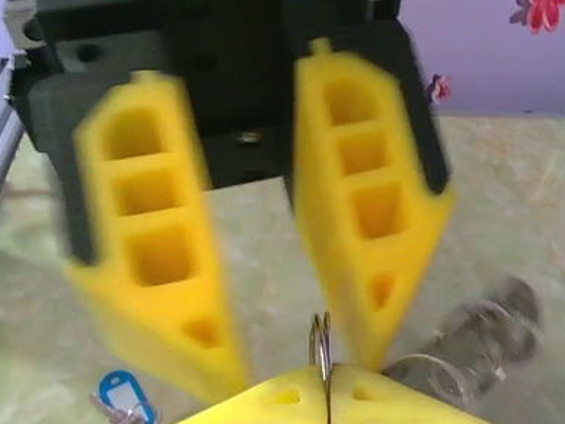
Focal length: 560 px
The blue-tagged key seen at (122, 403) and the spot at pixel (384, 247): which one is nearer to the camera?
spot at pixel (384, 247)
